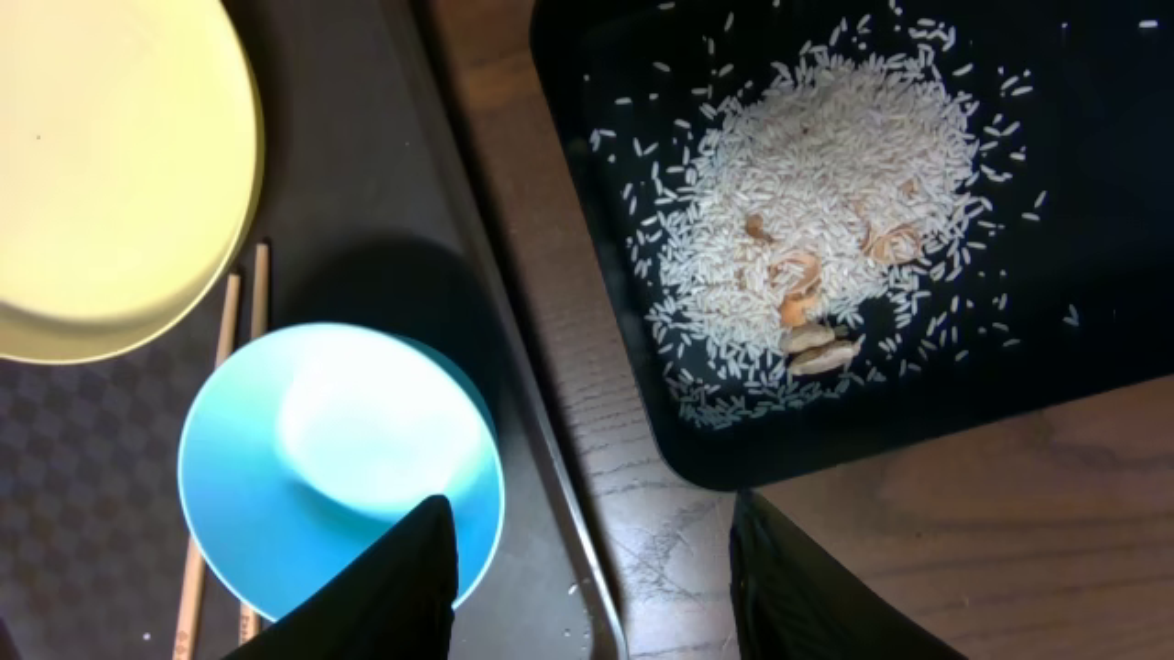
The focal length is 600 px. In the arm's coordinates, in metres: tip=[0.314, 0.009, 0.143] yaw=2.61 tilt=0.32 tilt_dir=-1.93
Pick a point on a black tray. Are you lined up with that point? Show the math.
Black tray: pixel (1063, 367)
Spot straight below the gripper: (604, 370)
Gap right in the picture ≈ 0.181 m
Gap up in the picture ≈ 0.006 m
Picture right, in the arm's axes = (cos(yaw), sin(yaw)) = (cos(2.61), sin(2.61)) = (-0.862, 0.507)
Picture up, in the arm's axes = (-sin(yaw), cos(yaw)) = (-0.507, -0.862)
Move = gap right × picture right + gap up × picture up = 0.181 × (-0.862, 0.507) + 0.006 × (-0.507, -0.862) = (-0.159, 0.087) m
Goal = tip + move = (0.314, 0.009) + (-0.159, 0.087) = (0.155, 0.096) m
Distance to move = √((-0.159)² + 0.087²) = 0.181 m
Lined up (within 0.02 m)? 0.181 ≥ 0.02, so no
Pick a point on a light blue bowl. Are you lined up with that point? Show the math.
Light blue bowl: pixel (340, 457)
Spot straight below the gripper: (604, 370)
Gap right in the picture ≈ -0.116 m
Gap up in the picture ≈ -0.040 m
Picture right, in the arm's axes = (cos(yaw), sin(yaw)) = (cos(2.61), sin(2.61)) = (-0.862, 0.507)
Picture up, in the arm's axes = (-sin(yaw), cos(yaw)) = (-0.507, -0.862)
Move = gap right × picture right + gap up × picture up = -0.116 × (-0.862, 0.507) + (-0.040) × (-0.507, -0.862) = (0.120, -0.024) m
Goal = tip + move = (0.314, 0.009) + (0.120, -0.024) = (0.434, -0.015) m
Distance to move = √(0.120² + (-0.024)²) = 0.122 m
Lined up (within 0.02 m)? 0.122 ≥ 0.02, so no
